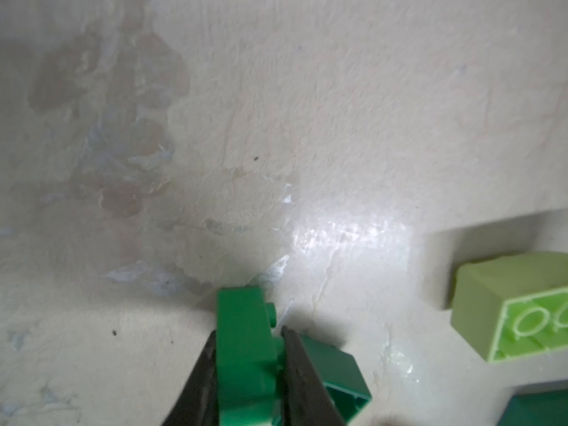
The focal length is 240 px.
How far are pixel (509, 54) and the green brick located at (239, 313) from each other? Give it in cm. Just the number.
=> 11.8
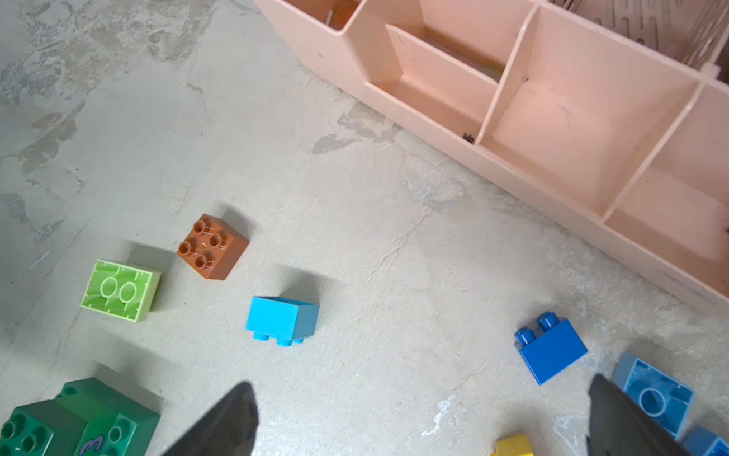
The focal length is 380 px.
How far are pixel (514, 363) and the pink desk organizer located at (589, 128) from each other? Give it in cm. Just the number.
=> 14.2
